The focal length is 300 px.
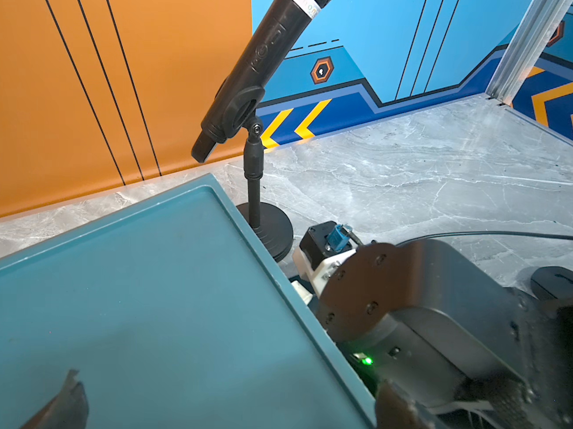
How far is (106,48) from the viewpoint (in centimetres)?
40.0

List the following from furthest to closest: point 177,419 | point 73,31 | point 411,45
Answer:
1. point 411,45
2. point 73,31
3. point 177,419

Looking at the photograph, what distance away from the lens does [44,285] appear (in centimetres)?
13.5

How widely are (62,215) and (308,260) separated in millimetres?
450

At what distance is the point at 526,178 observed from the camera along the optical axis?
571 millimetres

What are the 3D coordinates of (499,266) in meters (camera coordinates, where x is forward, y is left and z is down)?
(0.447, -0.275, 0.066)

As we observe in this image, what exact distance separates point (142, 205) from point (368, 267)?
5.24 inches

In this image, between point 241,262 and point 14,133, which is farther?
point 14,133

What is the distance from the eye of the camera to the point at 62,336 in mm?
120

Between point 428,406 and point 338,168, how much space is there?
459 millimetres

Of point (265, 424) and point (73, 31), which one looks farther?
point (73, 31)

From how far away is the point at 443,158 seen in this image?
0.601m

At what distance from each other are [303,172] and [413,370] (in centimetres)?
44.9

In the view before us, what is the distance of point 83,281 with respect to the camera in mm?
139

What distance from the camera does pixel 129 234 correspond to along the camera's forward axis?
16.0 cm

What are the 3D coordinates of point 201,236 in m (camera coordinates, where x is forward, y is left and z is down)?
(0.163, 0.049, 0.012)

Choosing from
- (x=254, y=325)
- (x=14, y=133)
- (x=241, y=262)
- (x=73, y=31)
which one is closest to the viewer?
(x=254, y=325)

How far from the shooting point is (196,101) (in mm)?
508

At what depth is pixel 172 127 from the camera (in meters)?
0.517

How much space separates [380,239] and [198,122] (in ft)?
1.185

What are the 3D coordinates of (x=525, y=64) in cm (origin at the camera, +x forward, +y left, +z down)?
(74.9, -49.4, -29.6)

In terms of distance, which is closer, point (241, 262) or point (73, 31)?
point (241, 262)

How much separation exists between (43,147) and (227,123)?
37.3cm
